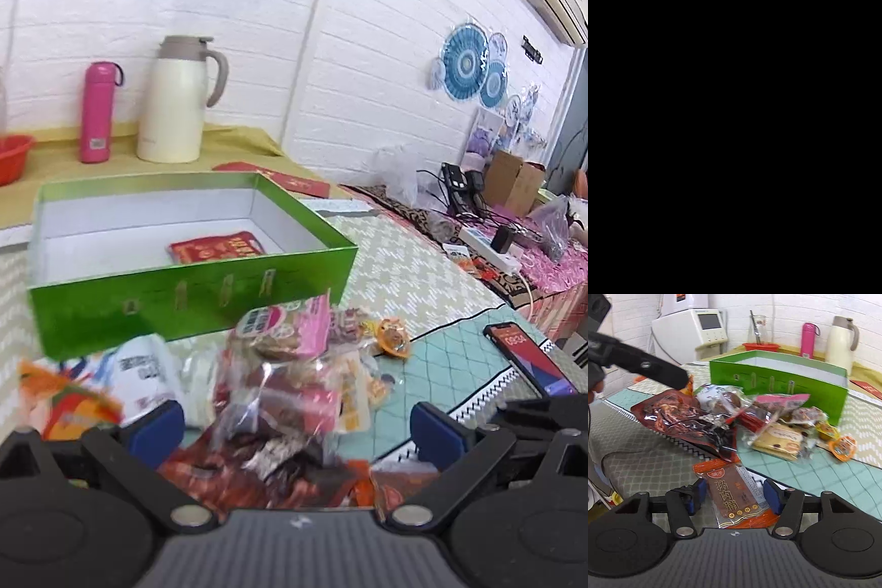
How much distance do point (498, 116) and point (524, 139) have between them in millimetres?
353

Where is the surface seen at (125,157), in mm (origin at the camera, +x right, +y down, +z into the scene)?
(-340, -278, 676)

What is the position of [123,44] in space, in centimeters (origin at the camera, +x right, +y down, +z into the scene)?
(-34.2, -50.4, 57.9)

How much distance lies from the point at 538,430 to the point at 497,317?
0.28 m

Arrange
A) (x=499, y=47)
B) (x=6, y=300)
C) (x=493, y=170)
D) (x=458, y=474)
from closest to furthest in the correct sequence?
1. (x=458, y=474)
2. (x=6, y=300)
3. (x=499, y=47)
4. (x=493, y=170)

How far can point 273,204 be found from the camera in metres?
0.46

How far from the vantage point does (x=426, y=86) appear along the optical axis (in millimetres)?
1061

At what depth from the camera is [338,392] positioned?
22.7 cm

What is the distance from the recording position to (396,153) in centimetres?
113.1

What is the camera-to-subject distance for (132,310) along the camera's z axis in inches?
9.97

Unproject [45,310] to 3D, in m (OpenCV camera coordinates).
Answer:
(-0.166, 0.009, 0.212)

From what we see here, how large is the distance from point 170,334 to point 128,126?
0.61 meters

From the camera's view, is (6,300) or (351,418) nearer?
(351,418)

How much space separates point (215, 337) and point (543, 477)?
275mm

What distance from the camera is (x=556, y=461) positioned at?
2.50 inches

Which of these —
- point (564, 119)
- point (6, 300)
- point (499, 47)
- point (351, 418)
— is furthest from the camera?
point (564, 119)

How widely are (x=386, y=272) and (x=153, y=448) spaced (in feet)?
1.36

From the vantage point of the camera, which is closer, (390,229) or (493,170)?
(390,229)

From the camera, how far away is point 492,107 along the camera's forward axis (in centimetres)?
130.1

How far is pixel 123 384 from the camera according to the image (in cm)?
21.4

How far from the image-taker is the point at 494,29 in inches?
40.87

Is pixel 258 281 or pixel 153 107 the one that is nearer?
pixel 258 281

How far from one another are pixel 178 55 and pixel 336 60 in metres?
0.46
